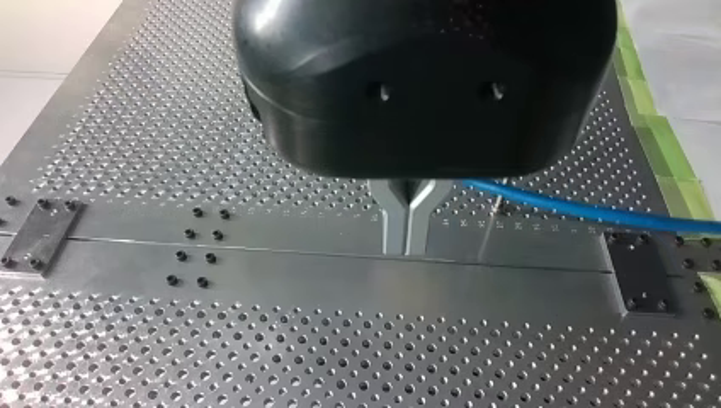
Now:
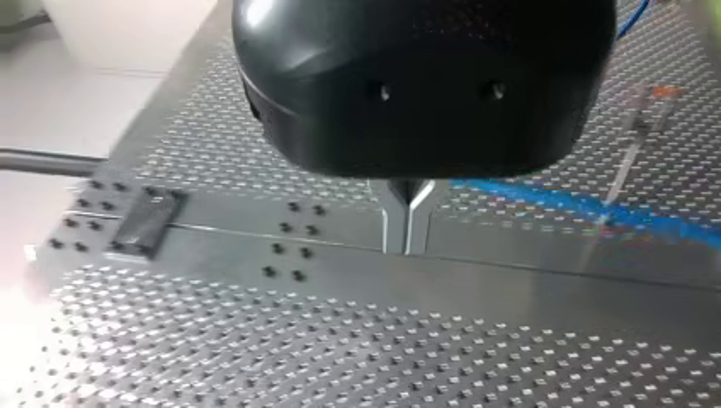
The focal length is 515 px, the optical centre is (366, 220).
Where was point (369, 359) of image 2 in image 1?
[278, 361]
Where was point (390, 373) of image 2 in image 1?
[296, 373]
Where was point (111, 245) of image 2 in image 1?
[2, 263]
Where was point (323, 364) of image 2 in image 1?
[229, 369]
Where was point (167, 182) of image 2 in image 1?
[64, 194]
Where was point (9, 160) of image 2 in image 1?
out of view
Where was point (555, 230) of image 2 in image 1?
[456, 223]
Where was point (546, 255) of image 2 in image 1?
[448, 248]
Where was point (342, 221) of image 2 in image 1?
[250, 225]
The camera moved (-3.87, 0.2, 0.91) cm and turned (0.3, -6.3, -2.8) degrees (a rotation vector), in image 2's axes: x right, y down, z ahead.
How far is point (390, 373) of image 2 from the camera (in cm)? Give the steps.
In image 1: (296, 373)
Lens distortion: small
With the camera's turn undone = (296, 373) rotated by (-0.3, 6.3, 2.8) degrees = (346, 372)
Parallax in x = 346 - 390 = -44 px
Pixels from centre = 346 - 366 = -20 px
Depth = (focal length * move right - pixels from centre * move ahead) / parallax = (515 * (-3.87) - (-20) * 0.91) / (-44) = (-1993.05 - (-18.2)) / (-44) = -1974.85 / (-44) = 44.9 cm
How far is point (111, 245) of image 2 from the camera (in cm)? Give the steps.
In image 1: (2, 263)
Lens distortion: small
With the camera's turn undone = (2, 263) rotated by (-0.3, 6.3, 2.8) degrees = (79, 247)
Parallax in x = 79 - 111 = -32 px
Pixels from centre = 79 - 366 = -287 px
Depth = (focal length * move right - pixels from centre * move ahead) / parallax = (515 * (-3.87) - (-287) * 0.91) / (-32) = (-1993.05 - (-261.17)) / (-32) = -1731.88 / (-32) = 54.1 cm
